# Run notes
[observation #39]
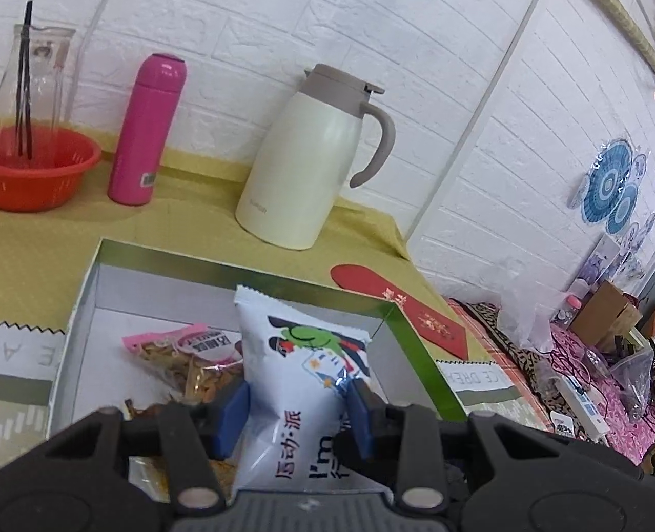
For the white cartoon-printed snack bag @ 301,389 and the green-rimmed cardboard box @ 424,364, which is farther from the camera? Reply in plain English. The green-rimmed cardboard box, it's more distant.
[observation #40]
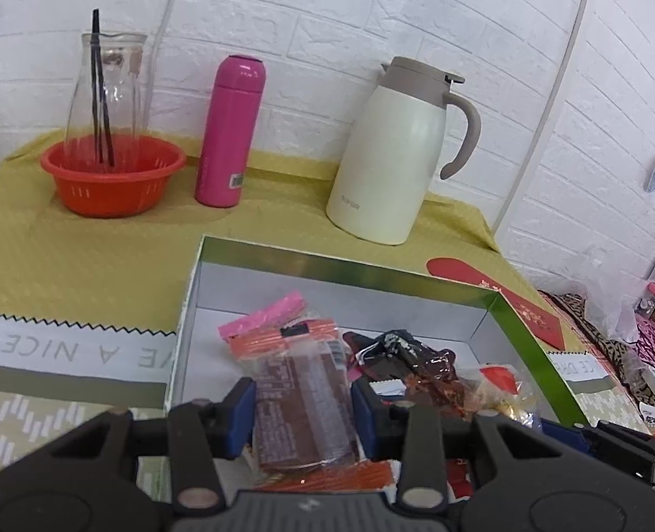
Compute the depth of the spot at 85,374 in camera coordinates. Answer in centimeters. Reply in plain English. That's 20.8 cm.
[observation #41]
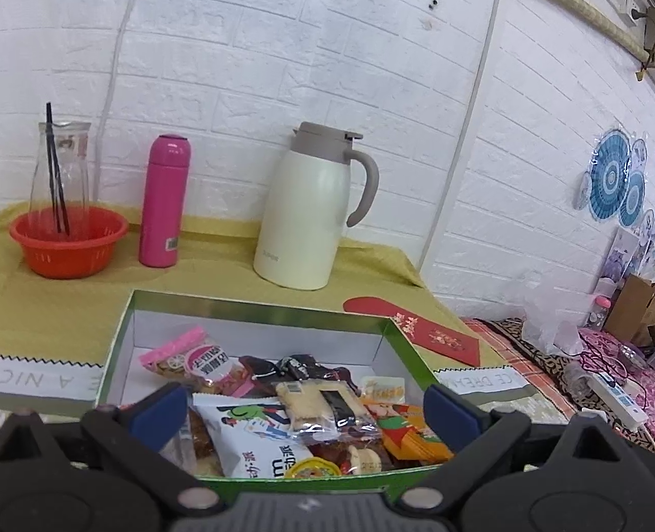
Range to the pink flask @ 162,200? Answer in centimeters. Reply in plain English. 50.8 cm.
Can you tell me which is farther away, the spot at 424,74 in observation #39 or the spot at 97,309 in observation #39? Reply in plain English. the spot at 424,74 in observation #39
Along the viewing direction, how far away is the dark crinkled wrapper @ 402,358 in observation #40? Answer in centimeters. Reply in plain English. 27.6 cm or so.
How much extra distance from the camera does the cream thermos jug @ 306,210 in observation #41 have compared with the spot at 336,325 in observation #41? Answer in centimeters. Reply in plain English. Around 16.3 cm deeper.
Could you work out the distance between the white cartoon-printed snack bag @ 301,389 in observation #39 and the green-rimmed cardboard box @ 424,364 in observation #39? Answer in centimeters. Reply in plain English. Looks like 20.7 cm.
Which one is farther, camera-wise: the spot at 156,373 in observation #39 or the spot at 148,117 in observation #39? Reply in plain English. The spot at 148,117 in observation #39 is more distant.
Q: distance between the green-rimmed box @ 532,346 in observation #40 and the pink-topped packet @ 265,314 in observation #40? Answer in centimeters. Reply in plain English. I get 22.4 cm.
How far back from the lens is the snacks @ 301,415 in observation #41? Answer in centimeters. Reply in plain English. It's about 26.4 cm away.
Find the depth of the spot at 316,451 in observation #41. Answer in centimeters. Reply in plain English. The spot at 316,451 in observation #41 sits about 25.3 cm away.
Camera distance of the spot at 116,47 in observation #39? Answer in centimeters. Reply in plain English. About 39.6 cm from the camera.
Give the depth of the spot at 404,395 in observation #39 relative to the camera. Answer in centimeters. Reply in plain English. Close to 32.7 cm.
